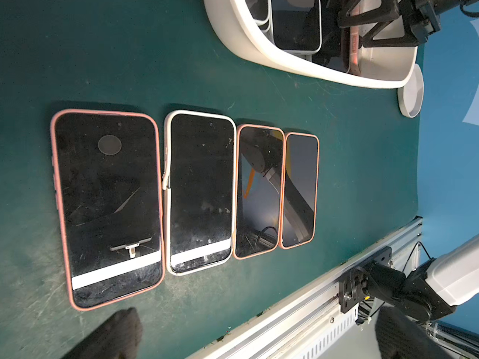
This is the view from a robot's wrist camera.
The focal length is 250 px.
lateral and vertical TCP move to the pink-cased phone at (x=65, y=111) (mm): 142 left, 40 up
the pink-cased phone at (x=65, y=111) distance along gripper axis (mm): 117
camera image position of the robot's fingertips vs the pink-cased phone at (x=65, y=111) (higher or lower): lower
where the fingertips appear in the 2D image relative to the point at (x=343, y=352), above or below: above
